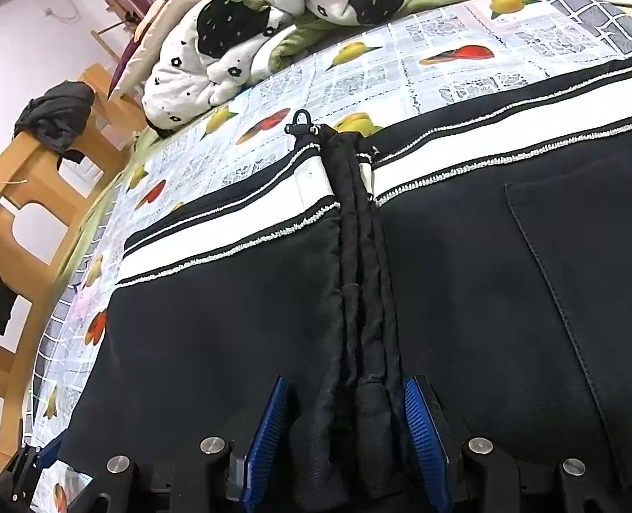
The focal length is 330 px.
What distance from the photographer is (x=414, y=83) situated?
27.6 centimetres

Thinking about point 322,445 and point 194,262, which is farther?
point 194,262

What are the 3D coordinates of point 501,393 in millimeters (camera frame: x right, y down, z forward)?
(69, 50, 100)

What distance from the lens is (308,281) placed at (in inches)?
6.28

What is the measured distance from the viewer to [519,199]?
5.39 inches

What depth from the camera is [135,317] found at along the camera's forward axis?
0.233 meters

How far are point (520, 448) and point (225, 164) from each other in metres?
0.394

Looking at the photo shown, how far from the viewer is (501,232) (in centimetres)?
13.4

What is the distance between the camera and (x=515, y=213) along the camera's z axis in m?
0.134

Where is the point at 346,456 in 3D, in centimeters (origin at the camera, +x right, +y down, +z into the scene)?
(1.0, 7.2, 10.3)

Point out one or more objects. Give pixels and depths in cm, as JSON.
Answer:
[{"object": "pants", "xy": [604, 284], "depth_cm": 9.3}, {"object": "waistband", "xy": [497, 147], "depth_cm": 16.2}]

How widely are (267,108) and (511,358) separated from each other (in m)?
0.440

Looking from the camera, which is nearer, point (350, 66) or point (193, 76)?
point (350, 66)

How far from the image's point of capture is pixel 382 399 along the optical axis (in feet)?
0.370

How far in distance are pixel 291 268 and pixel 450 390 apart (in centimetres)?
9.9

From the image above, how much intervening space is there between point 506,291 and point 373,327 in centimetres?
6.0

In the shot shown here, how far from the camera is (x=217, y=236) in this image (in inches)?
8.71

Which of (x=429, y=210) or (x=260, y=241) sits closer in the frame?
(x=429, y=210)
